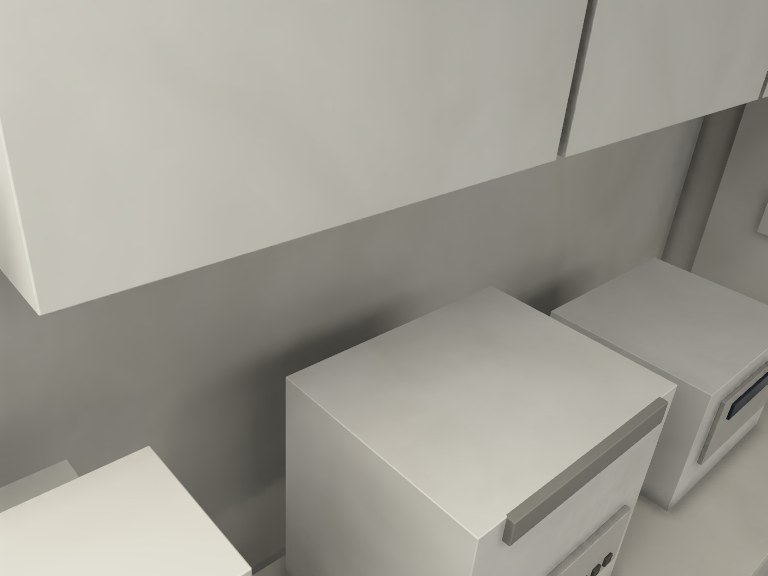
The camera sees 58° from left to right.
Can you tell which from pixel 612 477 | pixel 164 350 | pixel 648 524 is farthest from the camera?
pixel 648 524

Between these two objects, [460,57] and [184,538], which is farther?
[460,57]

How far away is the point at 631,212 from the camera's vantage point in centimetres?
202.7

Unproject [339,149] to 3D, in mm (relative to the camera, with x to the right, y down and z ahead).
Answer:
(-41, -127, 635)

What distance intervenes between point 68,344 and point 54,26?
0.63 metres

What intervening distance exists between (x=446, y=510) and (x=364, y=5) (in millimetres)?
549

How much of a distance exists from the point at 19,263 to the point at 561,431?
27.53 inches

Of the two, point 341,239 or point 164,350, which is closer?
point 164,350

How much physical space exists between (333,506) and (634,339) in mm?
742

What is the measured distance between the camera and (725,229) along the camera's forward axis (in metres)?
2.10

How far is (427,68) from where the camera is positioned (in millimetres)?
668

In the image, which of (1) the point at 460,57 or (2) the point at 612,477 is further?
(2) the point at 612,477

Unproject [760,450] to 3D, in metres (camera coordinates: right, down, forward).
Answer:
(0.867, 0.374, 1.598)

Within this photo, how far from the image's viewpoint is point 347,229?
4.107 ft

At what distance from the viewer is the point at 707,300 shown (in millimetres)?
1578

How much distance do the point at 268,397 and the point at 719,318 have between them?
0.98 m

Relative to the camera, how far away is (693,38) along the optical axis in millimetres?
1009

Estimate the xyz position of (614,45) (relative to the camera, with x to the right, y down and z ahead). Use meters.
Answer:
(0.290, -0.306, 0.874)

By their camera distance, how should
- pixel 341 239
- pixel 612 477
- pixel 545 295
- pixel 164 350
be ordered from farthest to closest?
pixel 545 295, pixel 341 239, pixel 164 350, pixel 612 477

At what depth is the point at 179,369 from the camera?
1.12m

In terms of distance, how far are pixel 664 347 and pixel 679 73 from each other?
0.59m

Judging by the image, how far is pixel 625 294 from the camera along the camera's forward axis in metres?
1.57

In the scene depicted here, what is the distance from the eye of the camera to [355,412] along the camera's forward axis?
0.94 m
